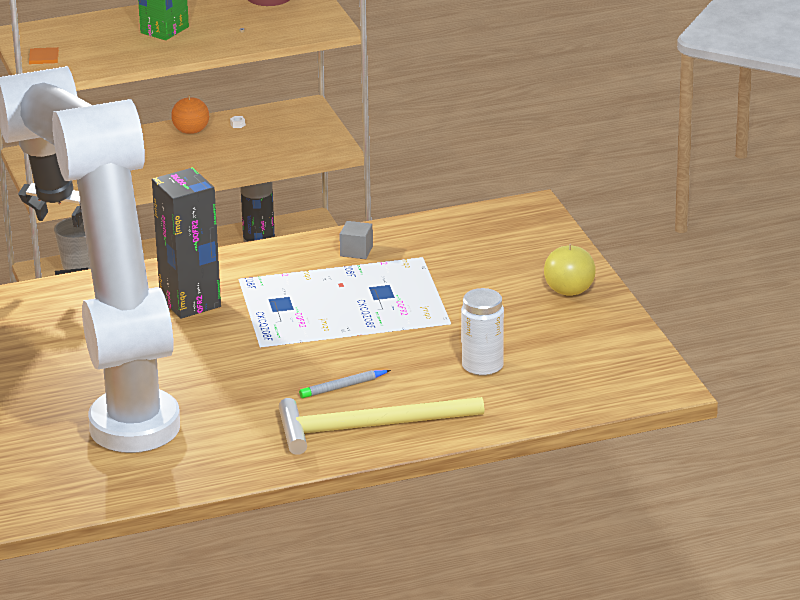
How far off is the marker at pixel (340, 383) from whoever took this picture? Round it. 14 feet
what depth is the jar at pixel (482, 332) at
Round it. 14 feet
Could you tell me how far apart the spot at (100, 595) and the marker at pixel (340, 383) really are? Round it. 4 feet
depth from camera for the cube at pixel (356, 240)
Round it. 15 feet
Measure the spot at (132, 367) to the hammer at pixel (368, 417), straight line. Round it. 1 foot
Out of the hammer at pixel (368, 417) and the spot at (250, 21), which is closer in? the hammer at pixel (368, 417)
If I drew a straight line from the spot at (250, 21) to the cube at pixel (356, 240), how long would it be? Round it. 3 feet
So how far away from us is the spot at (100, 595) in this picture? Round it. 17 feet
